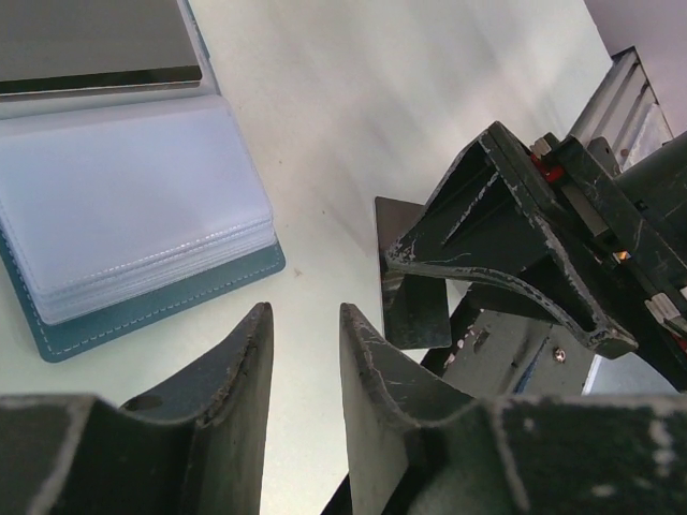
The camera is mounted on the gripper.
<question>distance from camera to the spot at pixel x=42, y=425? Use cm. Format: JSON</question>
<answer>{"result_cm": 3.1}</answer>
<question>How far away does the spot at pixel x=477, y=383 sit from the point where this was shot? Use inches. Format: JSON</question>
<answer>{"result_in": 11.1}</answer>
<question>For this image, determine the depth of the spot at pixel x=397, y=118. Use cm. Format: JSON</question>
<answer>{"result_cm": 28.5}</answer>
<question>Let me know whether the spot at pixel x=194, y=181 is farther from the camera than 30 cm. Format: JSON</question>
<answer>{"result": false}</answer>
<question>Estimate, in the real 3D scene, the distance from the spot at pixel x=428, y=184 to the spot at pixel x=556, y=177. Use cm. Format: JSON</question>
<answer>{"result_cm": 10.2}</answer>
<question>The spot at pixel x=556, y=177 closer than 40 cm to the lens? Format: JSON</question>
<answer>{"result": true}</answer>
